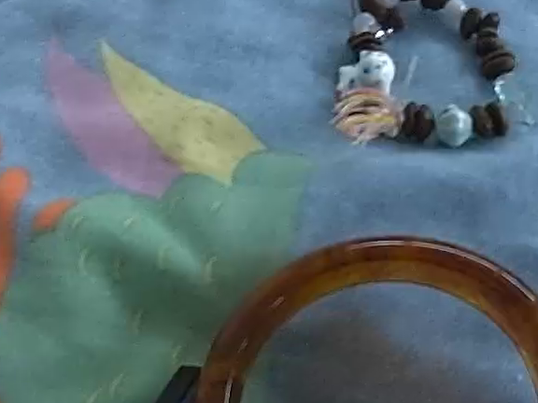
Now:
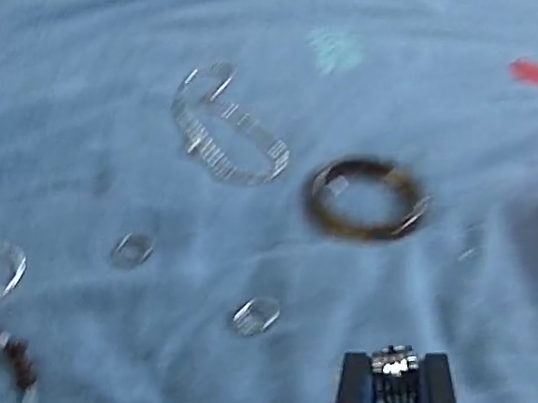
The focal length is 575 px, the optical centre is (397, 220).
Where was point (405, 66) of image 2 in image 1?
out of view
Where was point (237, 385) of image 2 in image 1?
out of view
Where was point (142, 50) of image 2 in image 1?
out of view
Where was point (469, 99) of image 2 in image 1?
out of view
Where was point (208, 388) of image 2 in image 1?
out of view
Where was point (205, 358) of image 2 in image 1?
out of view
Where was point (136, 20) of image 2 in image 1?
out of view
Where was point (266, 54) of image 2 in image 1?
out of view
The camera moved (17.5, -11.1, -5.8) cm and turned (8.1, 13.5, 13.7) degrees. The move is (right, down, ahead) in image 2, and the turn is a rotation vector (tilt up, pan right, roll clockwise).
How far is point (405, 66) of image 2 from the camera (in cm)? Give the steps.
In image 1: out of view, so can't triangulate
Depth by eye ≈ 53.7 cm
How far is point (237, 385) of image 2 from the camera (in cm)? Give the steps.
In image 1: out of view, so can't triangulate
Depth by eye ≈ 27.4 cm
